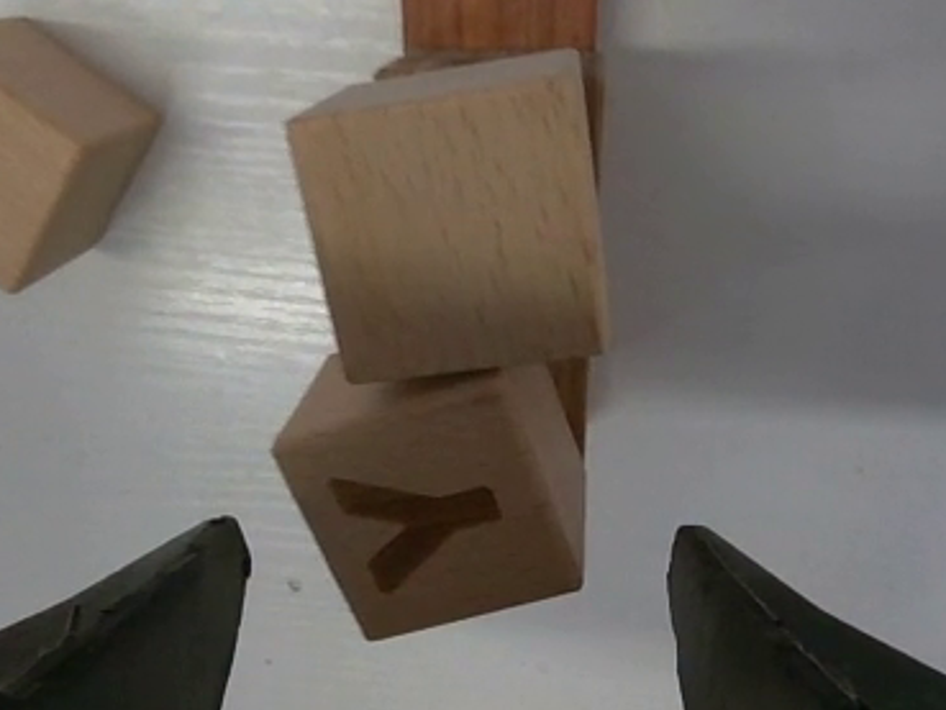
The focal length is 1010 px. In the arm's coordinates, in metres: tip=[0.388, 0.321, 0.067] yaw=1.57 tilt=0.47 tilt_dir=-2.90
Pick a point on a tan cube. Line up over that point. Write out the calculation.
Tan cube: pixel (3, 152)
Spot straight below the gripper: (453, 547)
Gap right in the image ≈ -0.072 m
Gap up in the image ≈ 0.053 m
Image right, in the arm's axes = (cos(yaw), sin(yaw)) = (cos(1.57), sin(1.57)) = (0.001, 1.000)
Image up, in the arm's axes = (-sin(yaw), cos(yaw)) = (-1.000, 0.001)
Move = gap right * image right + gap up * image up = -0.072 * (0.001, 1.000) + 0.053 * (-1.000, 0.001) = (-0.053, -0.072) m
Target = tip + move = (0.388, 0.321) + (-0.053, -0.072) = (0.335, 0.249) m
Distance to move = sqrt((-0.053)^2 + (-0.072)^2) = 0.089 m
Lined up already (within 0.02 m)? 0.089 >= 0.02, so no
